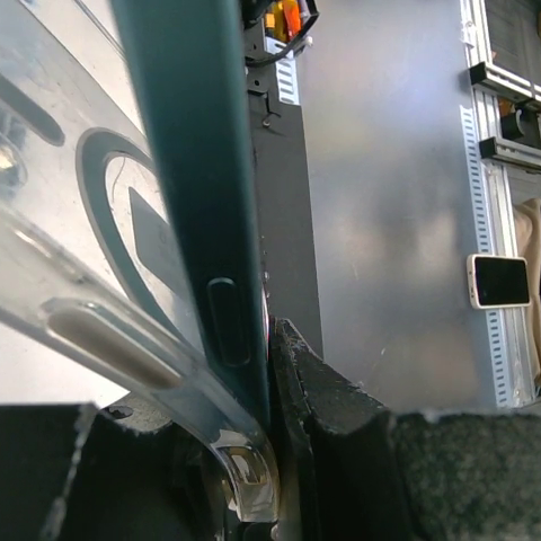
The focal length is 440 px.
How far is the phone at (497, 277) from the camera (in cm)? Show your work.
Real span ≈ 7.6 cm
Opposite edges: (496, 256), (500, 307)
Apparent span = √((500 − 496)² + (307 − 256)²) = 51 px
Distance = focal length × real span ÷ apparent span = 440 × 7.6 ÷ 51 = 65.6 cm
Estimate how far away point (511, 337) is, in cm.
68.1
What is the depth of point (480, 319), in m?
0.64
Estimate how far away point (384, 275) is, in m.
0.53
